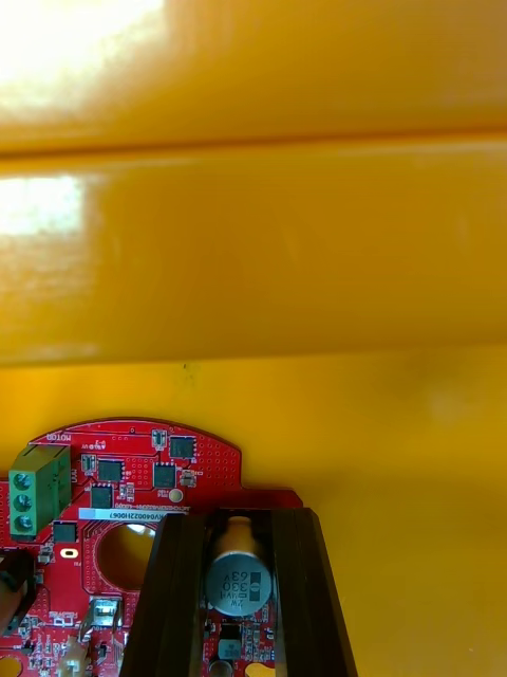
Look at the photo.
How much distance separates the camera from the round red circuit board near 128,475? 10.4 centimetres
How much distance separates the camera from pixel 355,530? 11.3 centimetres
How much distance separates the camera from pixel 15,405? 10.2 centimetres
